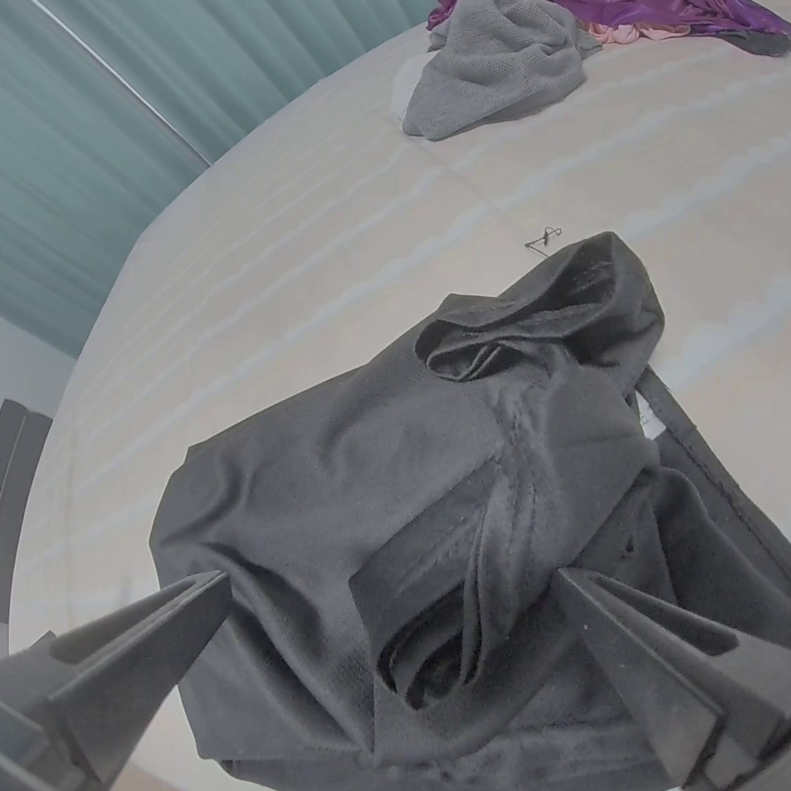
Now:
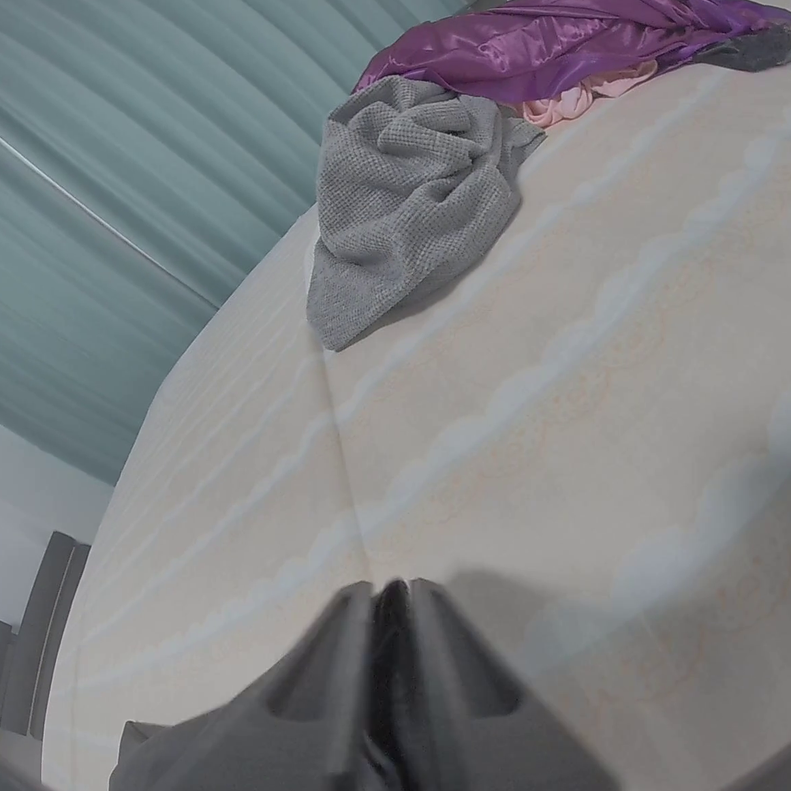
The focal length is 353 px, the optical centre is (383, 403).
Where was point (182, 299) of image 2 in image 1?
[172, 152]
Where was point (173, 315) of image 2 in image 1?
[158, 167]
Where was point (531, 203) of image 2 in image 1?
[592, 80]
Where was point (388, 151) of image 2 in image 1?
[511, 18]
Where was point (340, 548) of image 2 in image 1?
[483, 216]
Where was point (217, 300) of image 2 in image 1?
[210, 154]
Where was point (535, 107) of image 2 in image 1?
[598, 28]
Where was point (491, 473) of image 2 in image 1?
[588, 174]
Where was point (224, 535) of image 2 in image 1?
[331, 255]
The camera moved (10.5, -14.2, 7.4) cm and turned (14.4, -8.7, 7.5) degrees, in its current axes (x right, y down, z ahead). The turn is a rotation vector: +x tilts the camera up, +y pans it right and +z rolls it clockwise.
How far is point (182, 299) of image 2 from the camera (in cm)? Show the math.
Same point in image 1: (172, 152)
Lens distortion: too large to triangulate
Estimated depth: about 142.1 cm
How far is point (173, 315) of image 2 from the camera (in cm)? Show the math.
Same point in image 1: (158, 167)
Lens distortion: too large to triangulate
Estimated depth: about 145.6 cm
